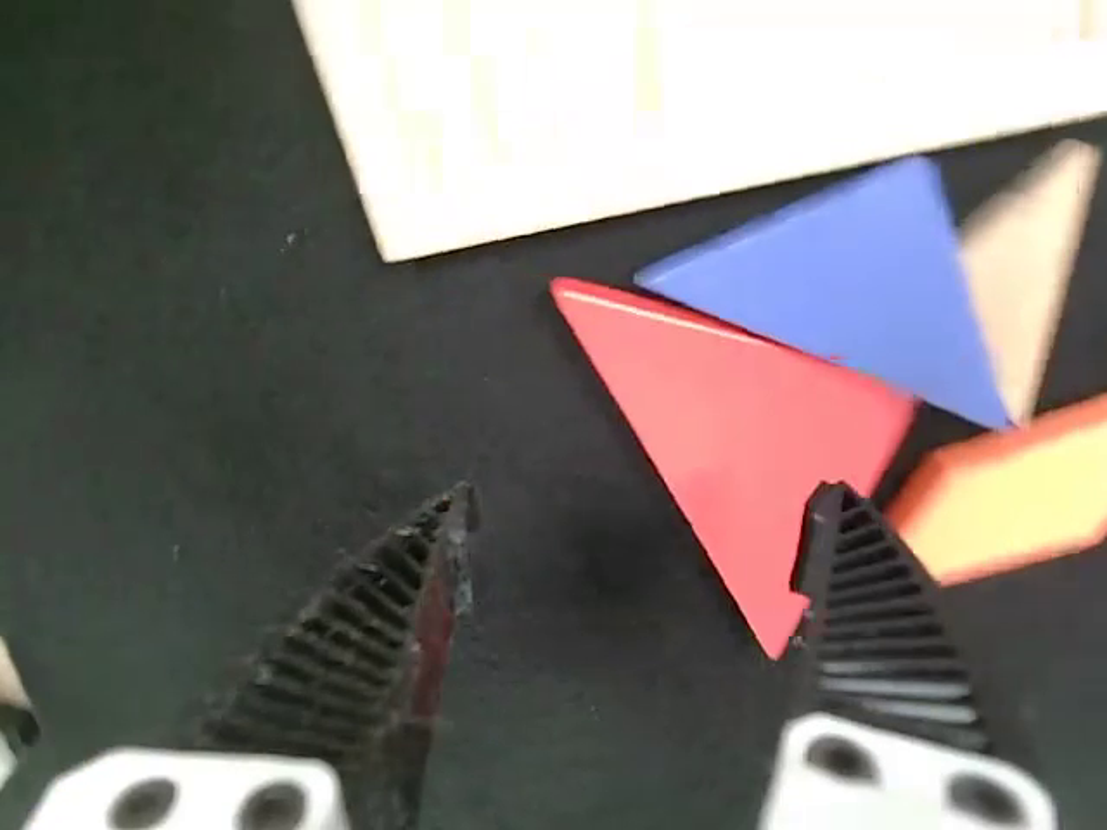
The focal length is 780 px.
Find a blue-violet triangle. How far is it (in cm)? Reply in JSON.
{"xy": [848, 279], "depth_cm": 13.5}
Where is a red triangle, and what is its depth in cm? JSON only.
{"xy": [761, 434], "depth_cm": 15.2}
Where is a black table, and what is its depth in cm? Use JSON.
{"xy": [210, 346], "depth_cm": 15.1}
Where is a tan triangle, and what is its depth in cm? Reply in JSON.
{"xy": [1021, 260], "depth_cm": 13.5}
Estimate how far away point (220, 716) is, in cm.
8.3
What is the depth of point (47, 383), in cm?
15.5
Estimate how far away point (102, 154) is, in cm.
13.4
